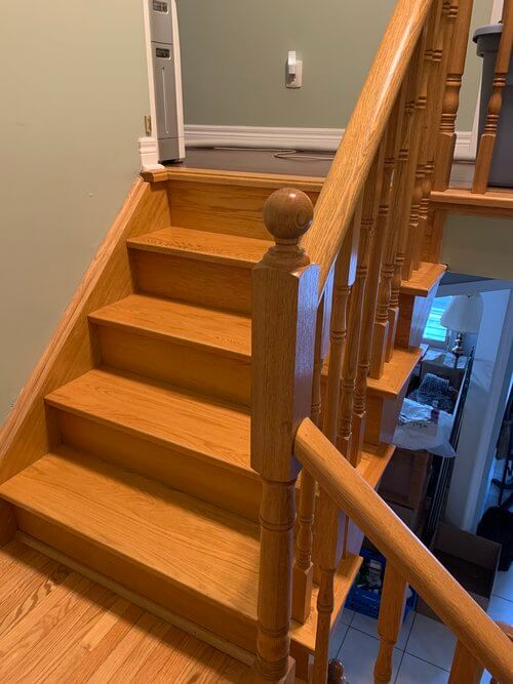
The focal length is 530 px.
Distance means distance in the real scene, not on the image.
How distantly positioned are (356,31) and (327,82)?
30 cm

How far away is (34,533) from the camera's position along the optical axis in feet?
5.60

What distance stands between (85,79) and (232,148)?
69.7 inches

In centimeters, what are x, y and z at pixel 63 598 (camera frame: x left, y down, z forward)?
(56, 74, 152)

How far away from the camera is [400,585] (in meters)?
0.90

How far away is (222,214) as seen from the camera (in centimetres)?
210

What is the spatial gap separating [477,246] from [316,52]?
6.57ft

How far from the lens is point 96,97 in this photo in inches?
72.7

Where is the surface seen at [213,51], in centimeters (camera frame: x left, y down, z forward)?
(27, -187, 339)

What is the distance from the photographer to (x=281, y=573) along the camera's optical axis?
99 cm

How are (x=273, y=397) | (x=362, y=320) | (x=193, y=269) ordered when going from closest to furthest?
(x=273, y=397) < (x=362, y=320) < (x=193, y=269)

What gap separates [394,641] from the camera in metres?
1.00

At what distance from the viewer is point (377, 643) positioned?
3812 mm

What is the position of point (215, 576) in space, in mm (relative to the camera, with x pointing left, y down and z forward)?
(105, 608, 1366)

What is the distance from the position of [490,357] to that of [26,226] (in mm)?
3023

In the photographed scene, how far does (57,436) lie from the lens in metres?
1.86

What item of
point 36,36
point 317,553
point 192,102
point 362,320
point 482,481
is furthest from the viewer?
point 482,481

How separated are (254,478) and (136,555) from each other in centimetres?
38

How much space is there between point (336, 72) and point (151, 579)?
113 inches

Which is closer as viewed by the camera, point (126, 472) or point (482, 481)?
point (126, 472)

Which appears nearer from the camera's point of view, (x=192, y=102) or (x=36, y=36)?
(x=36, y=36)

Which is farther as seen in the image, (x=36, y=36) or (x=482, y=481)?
(x=482, y=481)

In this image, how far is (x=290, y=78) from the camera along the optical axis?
127 inches
